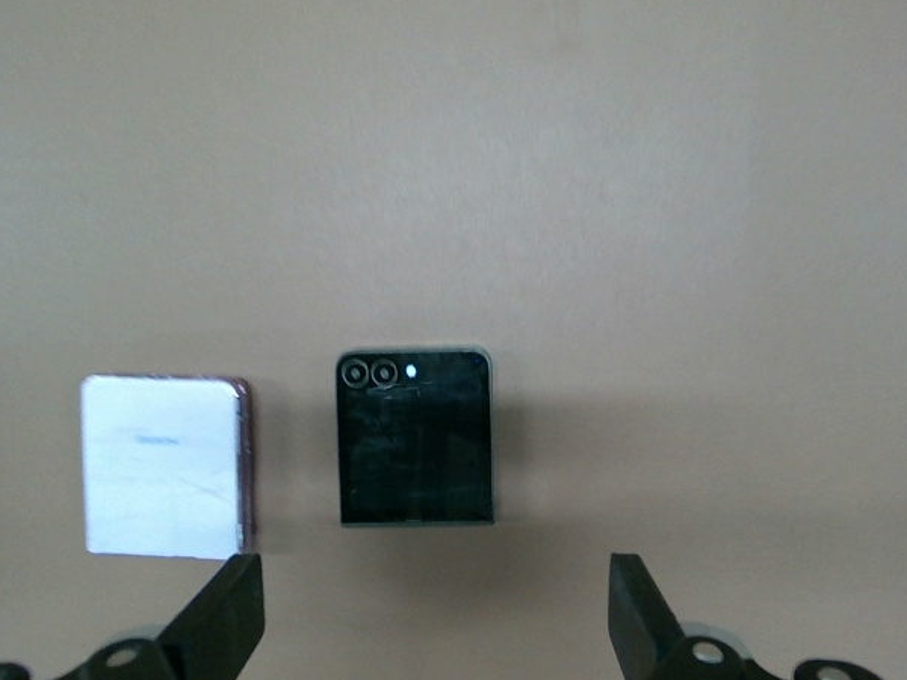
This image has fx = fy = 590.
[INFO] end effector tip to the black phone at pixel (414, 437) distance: 10.6 centimetres
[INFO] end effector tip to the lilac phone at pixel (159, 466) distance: 17.1 centimetres
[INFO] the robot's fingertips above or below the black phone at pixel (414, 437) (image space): below
